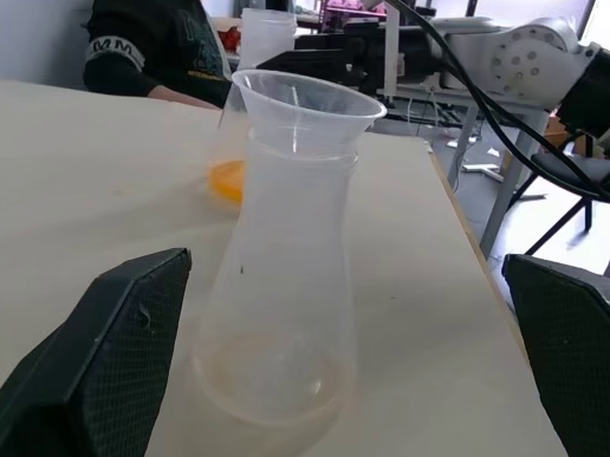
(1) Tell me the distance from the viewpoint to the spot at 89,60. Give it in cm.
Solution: 89.7 cm
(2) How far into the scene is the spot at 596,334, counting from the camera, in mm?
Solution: 69 mm
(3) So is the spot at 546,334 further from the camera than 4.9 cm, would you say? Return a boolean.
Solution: True
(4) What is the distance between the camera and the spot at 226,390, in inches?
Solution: 8.9 in
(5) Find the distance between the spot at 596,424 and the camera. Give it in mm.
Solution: 67 mm
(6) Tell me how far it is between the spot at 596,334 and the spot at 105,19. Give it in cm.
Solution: 105.1 cm
